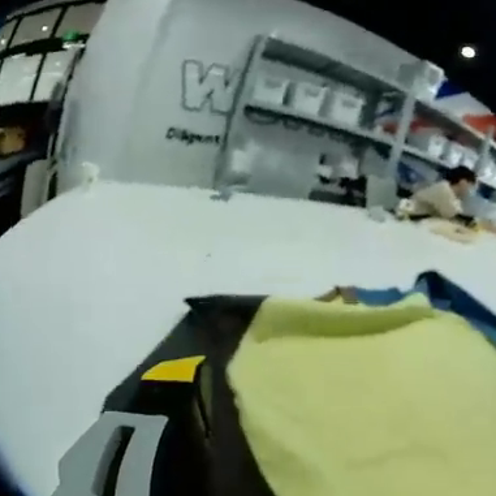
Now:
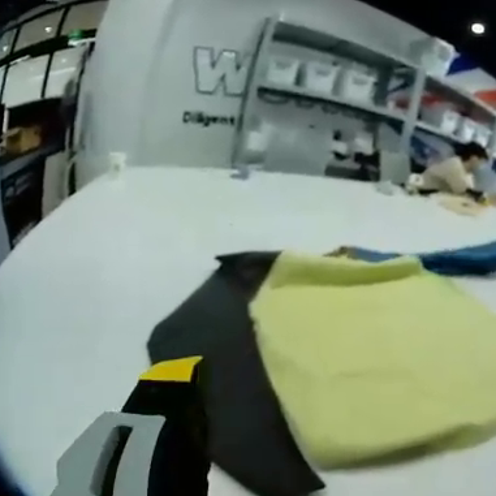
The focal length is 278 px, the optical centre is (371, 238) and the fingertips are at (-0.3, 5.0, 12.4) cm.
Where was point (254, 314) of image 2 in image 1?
[235, 382]
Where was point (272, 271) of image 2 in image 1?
[255, 321]
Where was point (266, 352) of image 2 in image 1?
[253, 436]
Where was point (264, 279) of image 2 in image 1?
[246, 331]
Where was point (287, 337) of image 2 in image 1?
[278, 412]
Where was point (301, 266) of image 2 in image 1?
[290, 314]
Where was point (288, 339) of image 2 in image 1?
[280, 414]
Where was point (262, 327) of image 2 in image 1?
[246, 400]
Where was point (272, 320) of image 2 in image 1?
[259, 388]
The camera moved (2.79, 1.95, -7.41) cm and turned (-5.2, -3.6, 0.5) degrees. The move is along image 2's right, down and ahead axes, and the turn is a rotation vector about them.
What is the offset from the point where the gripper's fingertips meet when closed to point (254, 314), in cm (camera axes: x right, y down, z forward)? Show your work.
In image 1: (235, 382)
Lens distortion: too large to triangulate
Depth by eye ≈ 28.4 cm
Right of the camera ≈ -13.2 cm
Down from the camera ≈ 8.5 cm
From the fingertips = (right, down, depth) - fingertips = (-13.2, 8.5, 28.4) - (-0.3, 5.0, 12.4) = (-12.9, 3.5, 16.0) cm
Would the fingertips close on that exact spot? no
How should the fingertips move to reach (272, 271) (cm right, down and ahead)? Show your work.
In image 1: (255, 321)
Lens distortion: too large to triangulate
Depth by eye ≈ 35.5 cm
Right of the camera ≈ -13.3 cm
Down from the camera ≈ 4.4 cm
From the fingertips = (right, down, depth) - fingertips = (-13.3, 4.4, 35.5) - (-0.3, 5.0, 12.4) = (-13.0, -0.6, 23.1) cm
Would the fingertips close on that exact spot? no
